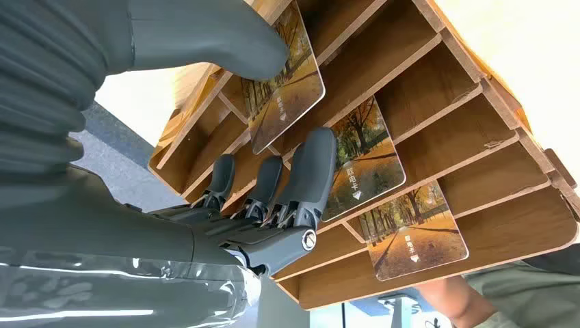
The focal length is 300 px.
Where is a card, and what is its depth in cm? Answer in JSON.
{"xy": [416, 242], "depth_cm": 16.5}
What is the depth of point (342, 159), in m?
0.157
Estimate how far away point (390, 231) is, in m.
0.175
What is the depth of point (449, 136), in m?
0.163
